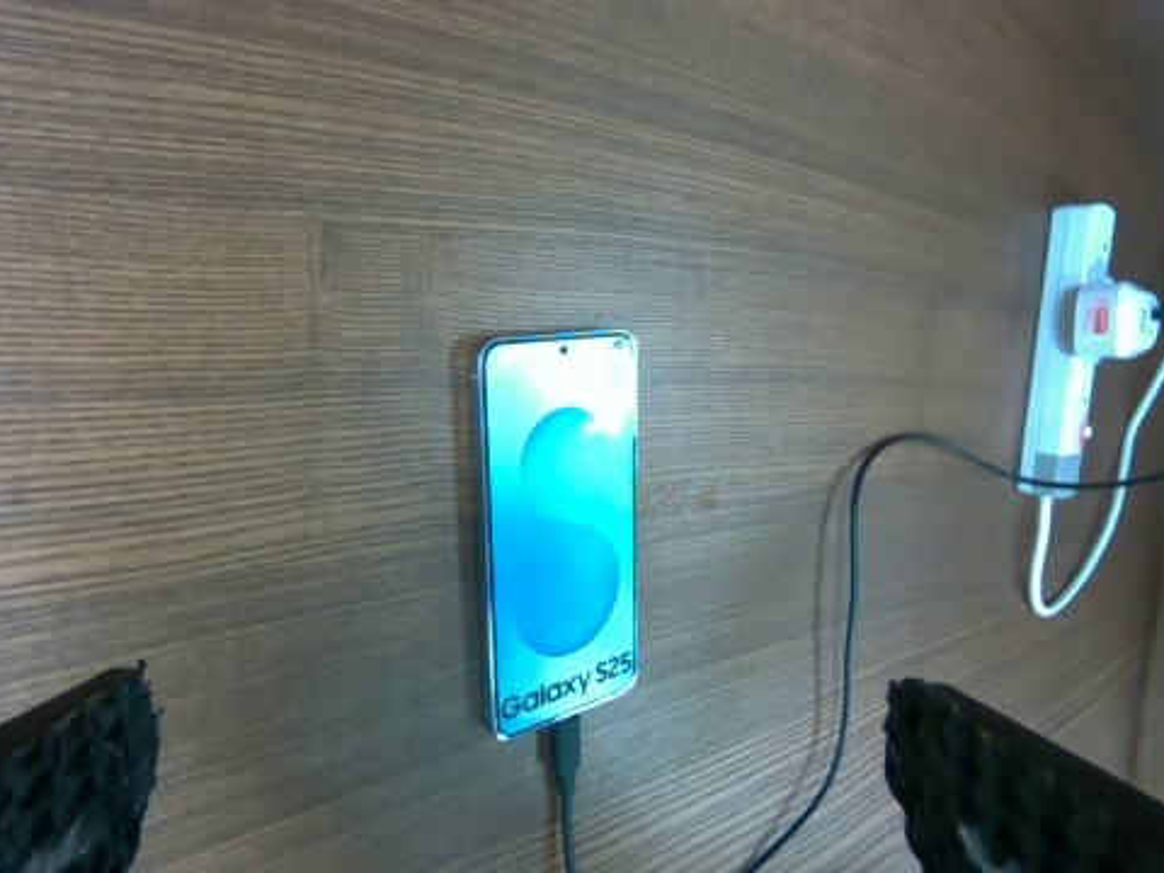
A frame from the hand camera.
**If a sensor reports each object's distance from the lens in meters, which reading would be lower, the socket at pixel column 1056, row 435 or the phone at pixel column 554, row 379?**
The phone.

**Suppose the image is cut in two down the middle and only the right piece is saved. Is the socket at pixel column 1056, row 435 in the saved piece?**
Yes.

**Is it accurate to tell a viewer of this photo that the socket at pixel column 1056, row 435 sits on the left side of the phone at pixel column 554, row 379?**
No.

